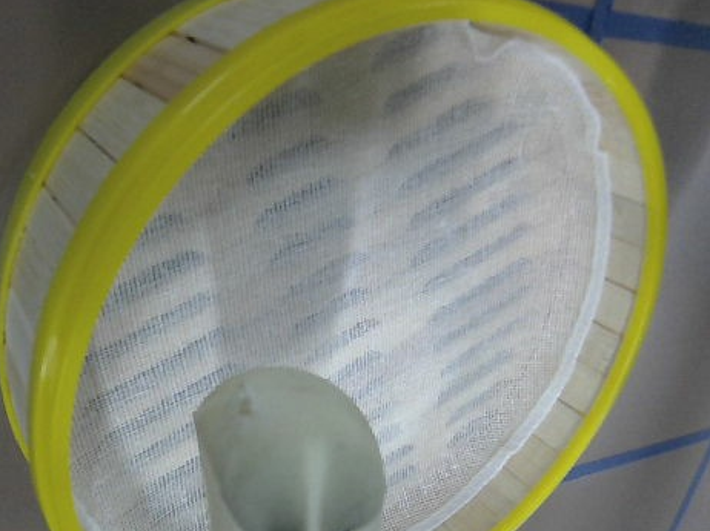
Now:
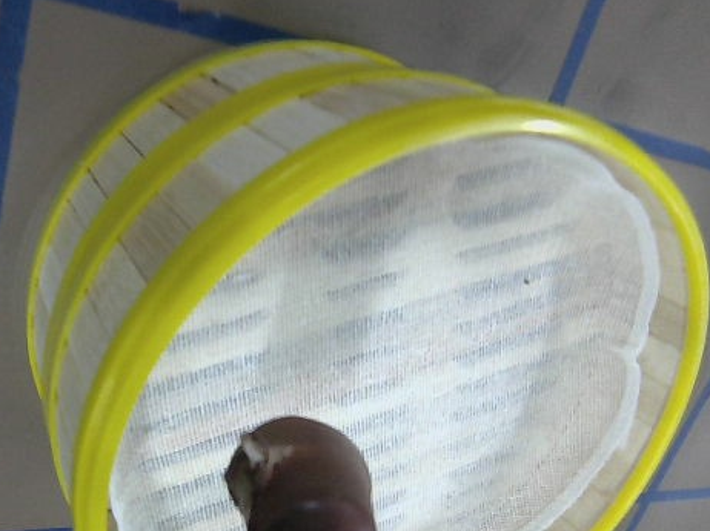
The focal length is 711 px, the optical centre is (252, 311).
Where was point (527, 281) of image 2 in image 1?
moved
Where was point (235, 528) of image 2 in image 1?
out of view
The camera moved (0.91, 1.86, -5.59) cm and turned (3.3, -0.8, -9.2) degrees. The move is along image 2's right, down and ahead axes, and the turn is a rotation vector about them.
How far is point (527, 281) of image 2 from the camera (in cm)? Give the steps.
In image 1: it moved, so can't triangulate
Depth ≈ 25.7 cm
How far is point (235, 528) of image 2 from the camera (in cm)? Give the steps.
In image 1: out of view, so can't triangulate
Depth ≈ 25.0 cm
